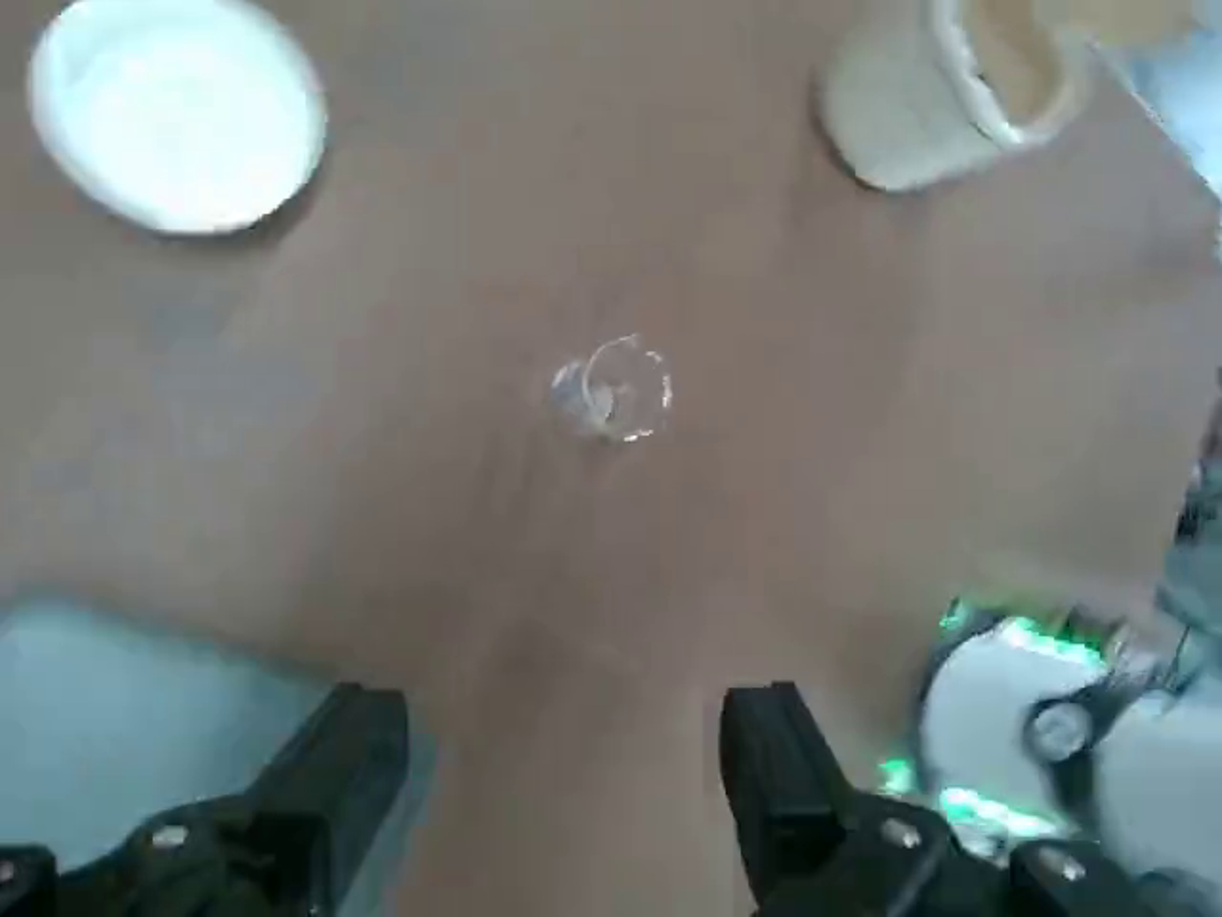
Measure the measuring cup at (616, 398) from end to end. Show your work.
True size ≈ 6.6 cm
Endpoints: (594, 353), (636, 438)
Size in the image = √((636 - 594)² + (438 - 353)²) = 95 px
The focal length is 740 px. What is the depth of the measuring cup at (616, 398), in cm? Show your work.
Depth = focal length × true size / size in the image = 740 × 6.6 / 95 = 51.4 cm
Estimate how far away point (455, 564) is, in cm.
46.5
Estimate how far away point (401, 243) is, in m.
0.45
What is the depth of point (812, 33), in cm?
58.8
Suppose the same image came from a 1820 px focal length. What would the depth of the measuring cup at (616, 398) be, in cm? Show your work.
Depth = focal length × true size / size in the image = 1820 × 6.6 / 95 = 126.4 cm
